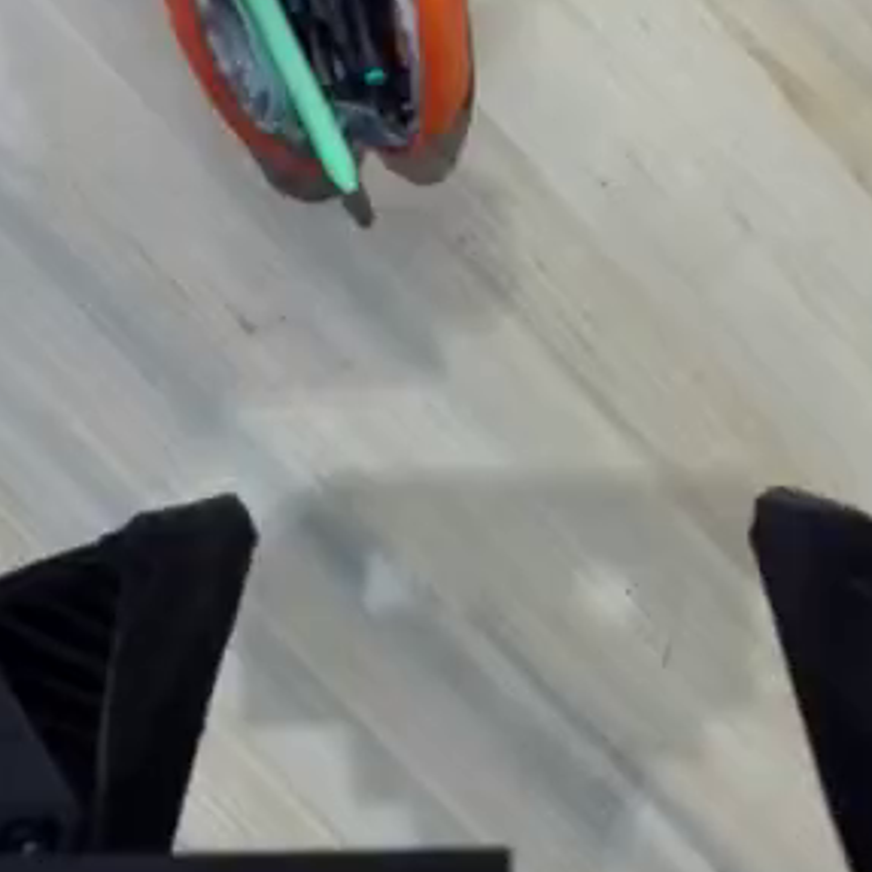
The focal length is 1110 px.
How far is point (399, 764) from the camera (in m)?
0.420
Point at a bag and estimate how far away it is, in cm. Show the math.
Pixel: (417, 37)
Edges: (189, 71), (472, 71)
Size in pixels = 472 - 189 = 283 px
Physical size: about 8.5 cm
Distance = focal length * physical size / size in pixels = 1110 * 8.5 / 283 = 33.3 cm
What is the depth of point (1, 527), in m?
0.401
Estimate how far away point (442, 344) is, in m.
0.417
